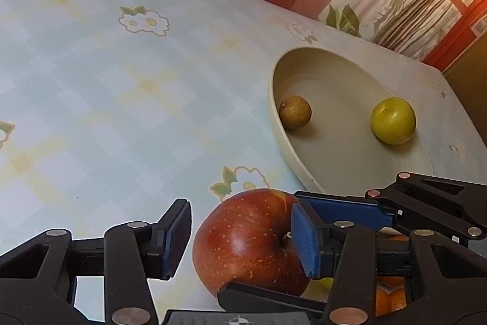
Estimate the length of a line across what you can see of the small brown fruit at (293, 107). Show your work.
True span ≈ 2.5 cm
Edge pixels: (288, 96), (301, 127)
Apparent span = √((301 - 288)² + (127 - 96)²) = 34 px
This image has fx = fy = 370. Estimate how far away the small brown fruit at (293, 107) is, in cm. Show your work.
Distance = focal length · true span / apparent span = 370 · 2.5 / 34 = 27.2 cm
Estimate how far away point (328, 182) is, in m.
0.279
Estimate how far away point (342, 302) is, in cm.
6.3
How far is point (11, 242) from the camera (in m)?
0.146
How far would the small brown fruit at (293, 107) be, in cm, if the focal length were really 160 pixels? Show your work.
Distance = focal length · true span / apparent span = 160 · 2.5 / 34 = 11.8 cm
